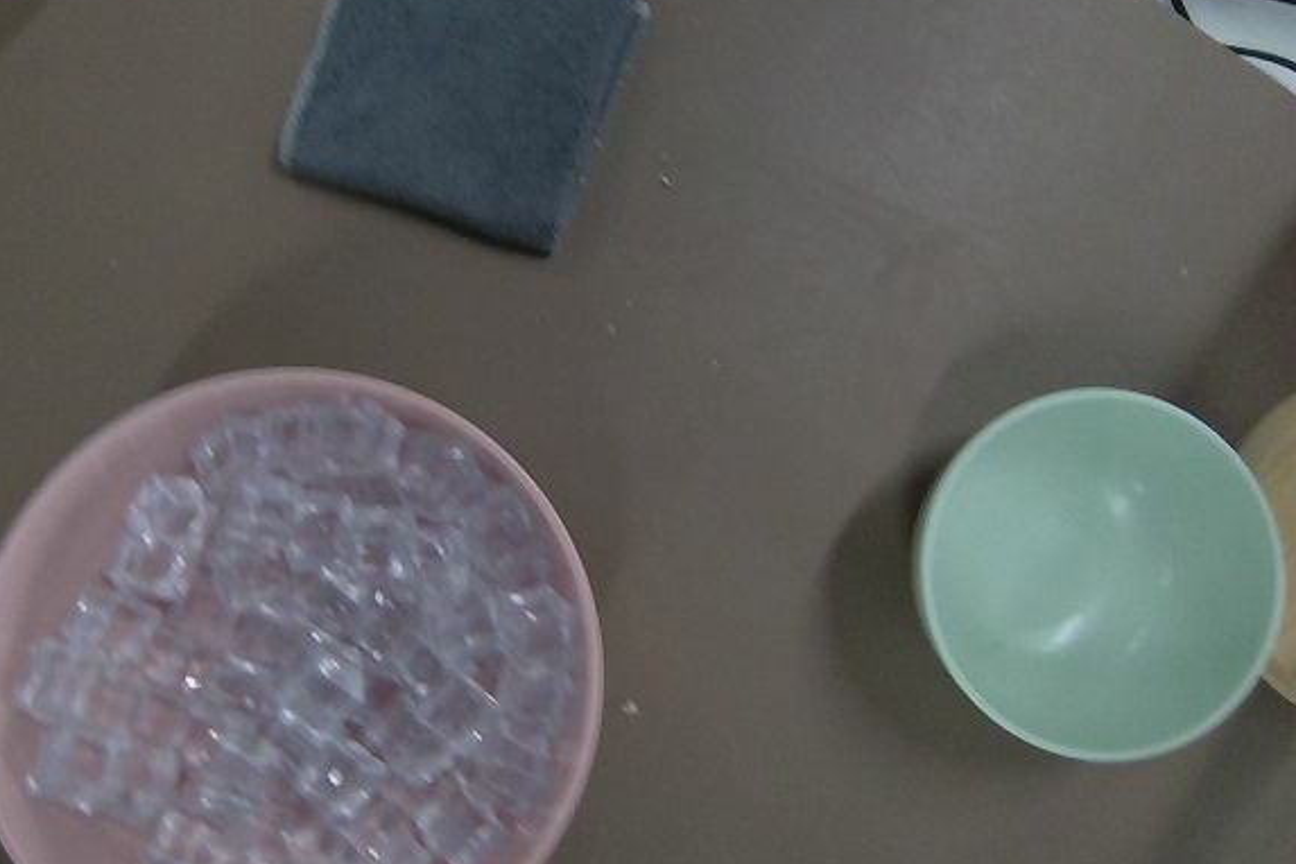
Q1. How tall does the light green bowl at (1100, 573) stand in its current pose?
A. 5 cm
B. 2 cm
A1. A.

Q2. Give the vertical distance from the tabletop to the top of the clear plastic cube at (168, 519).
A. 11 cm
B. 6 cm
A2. B.

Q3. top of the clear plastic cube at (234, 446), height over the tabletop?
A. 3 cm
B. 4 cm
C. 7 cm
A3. C.

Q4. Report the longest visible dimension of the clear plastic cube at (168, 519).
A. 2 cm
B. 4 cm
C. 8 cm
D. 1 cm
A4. B.

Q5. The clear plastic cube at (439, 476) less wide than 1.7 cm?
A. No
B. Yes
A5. A.

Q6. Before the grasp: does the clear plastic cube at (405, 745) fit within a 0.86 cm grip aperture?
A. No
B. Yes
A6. A.

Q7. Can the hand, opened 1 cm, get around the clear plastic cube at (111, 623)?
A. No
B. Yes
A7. A.

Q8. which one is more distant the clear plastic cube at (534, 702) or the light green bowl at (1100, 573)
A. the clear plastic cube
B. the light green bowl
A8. B.

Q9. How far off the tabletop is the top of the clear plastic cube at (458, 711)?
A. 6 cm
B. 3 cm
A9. A.

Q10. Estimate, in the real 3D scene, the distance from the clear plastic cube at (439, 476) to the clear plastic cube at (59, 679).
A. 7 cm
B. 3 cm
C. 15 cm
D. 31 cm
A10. C.

